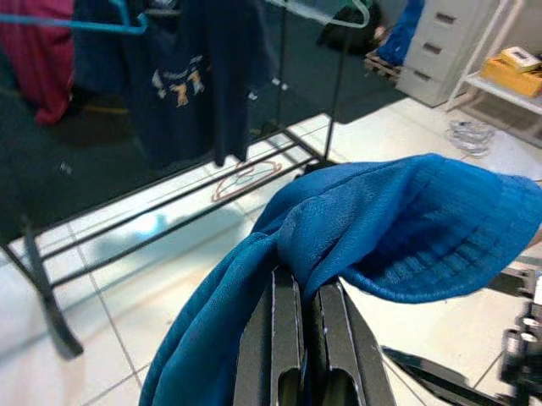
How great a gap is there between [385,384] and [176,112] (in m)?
0.831

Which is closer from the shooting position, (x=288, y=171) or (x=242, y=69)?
(x=242, y=69)

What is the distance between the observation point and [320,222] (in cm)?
9.3

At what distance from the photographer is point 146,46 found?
705mm

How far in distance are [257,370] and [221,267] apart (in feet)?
0.215

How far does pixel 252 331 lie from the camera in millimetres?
76

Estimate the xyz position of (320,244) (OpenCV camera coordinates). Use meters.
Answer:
(0.012, 0.011, 0.089)

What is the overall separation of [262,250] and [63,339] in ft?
3.277

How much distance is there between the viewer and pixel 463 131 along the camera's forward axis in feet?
5.794

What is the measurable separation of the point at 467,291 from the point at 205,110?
2.738 ft

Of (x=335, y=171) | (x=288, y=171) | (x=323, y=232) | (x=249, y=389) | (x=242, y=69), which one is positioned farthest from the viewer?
(x=288, y=171)

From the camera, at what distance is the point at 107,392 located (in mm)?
872

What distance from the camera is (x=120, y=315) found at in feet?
3.298

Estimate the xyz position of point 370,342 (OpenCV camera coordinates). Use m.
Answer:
(0.021, 0.031, 0.074)

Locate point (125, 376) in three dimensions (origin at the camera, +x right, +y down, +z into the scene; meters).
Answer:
(-0.387, 0.460, 0.897)

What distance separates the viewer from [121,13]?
618 millimetres

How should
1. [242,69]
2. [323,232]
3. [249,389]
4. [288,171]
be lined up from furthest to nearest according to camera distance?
[288,171] → [242,69] → [323,232] → [249,389]

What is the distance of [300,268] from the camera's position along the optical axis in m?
0.089

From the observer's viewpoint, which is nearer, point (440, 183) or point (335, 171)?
point (440, 183)

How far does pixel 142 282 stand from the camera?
1.081 m

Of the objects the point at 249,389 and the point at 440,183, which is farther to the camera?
the point at 440,183
